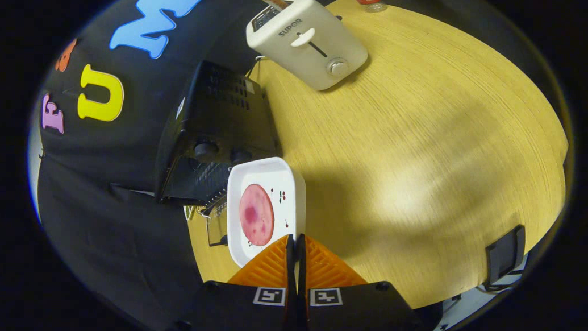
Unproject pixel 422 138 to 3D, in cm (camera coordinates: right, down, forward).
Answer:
(15.4, -3.7, 17.9)

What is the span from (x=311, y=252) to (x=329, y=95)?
0.963 feet

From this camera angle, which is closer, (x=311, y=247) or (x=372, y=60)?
(x=311, y=247)

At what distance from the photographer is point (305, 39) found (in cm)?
18.2

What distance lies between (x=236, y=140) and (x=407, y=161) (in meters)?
0.239

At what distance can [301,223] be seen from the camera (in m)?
0.147

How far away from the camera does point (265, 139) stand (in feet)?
1.068

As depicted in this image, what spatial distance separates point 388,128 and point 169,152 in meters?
0.328

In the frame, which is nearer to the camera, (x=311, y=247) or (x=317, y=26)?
(x=311, y=247)

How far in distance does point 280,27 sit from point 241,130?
194 millimetres

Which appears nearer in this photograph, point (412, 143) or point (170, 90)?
point (412, 143)

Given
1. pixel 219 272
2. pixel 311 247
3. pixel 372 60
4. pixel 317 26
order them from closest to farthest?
pixel 311 247, pixel 317 26, pixel 372 60, pixel 219 272

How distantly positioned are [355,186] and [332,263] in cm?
14.6

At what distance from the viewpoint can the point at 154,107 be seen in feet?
1.858

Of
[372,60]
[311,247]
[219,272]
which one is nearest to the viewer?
[311,247]

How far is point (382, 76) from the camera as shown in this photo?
23.7cm

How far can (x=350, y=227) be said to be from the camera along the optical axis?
0.701ft

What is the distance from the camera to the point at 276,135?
0.381 metres

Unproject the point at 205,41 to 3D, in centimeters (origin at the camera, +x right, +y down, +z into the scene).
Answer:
(-31.8, -49.0, 42.8)

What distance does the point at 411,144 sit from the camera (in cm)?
18.8

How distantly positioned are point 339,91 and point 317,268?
1.004 ft

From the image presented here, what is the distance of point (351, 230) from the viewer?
21.1 centimetres

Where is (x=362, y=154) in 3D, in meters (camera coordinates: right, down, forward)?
(0.092, -0.017, 0.233)
